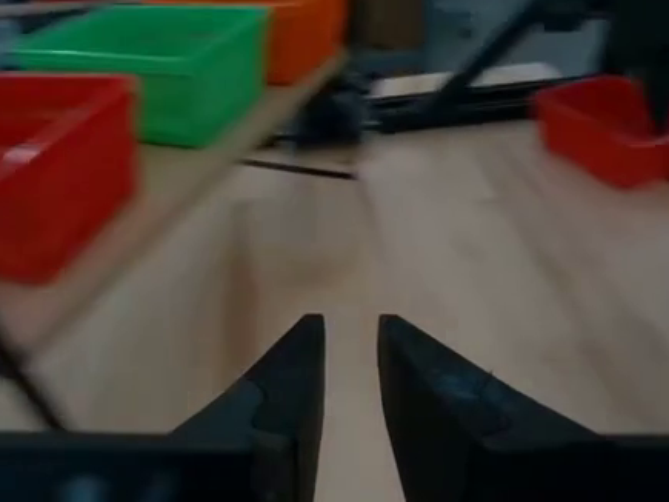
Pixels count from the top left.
> I want to know how far the surface at [492, 45] is from the surface at [82, 390]. Tell me briefly.
About 22.3 inches apart.
> Could you estimate how far the surface at [455, 407] is from the camera? Tell me briefly.
Maybe 2.6 inches.
> What's the depth of the surface at [82, 390] in this frame? Tell me briefly.
Around 14.3 inches.
> Would you say the surface at [53, 165] is behind the surface at [59, 74], depth-wise, from the camera's view? (Y/N)
N
> how much further back is the surface at [492, 45] compared to the surface at [53, 279]
Tell me briefly.
14.4 inches farther.
